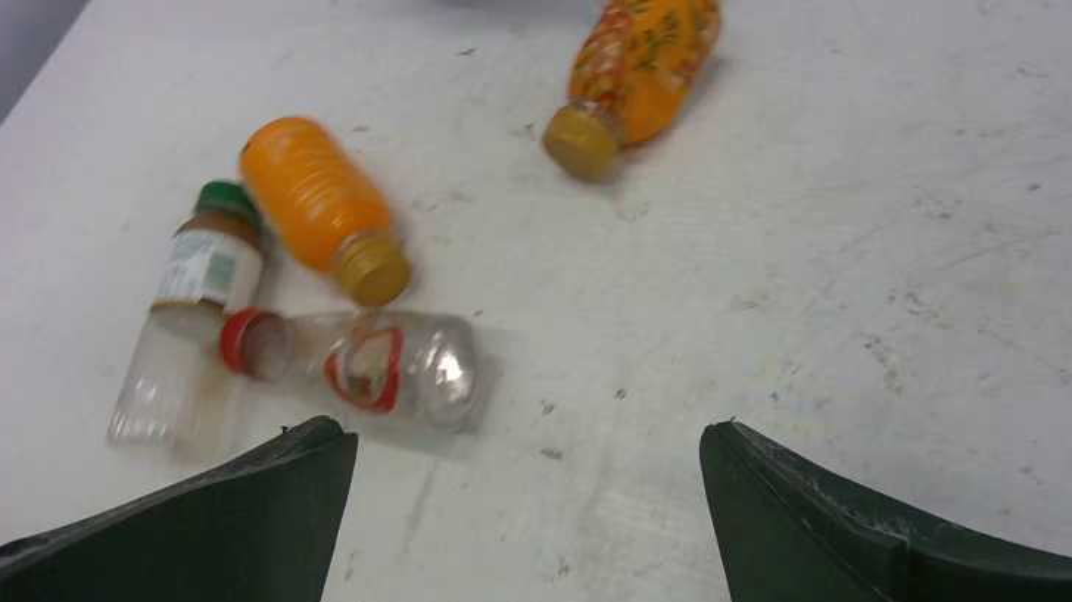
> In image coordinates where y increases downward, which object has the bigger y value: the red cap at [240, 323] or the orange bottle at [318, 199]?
the red cap
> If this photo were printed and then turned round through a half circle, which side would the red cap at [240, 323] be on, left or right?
right
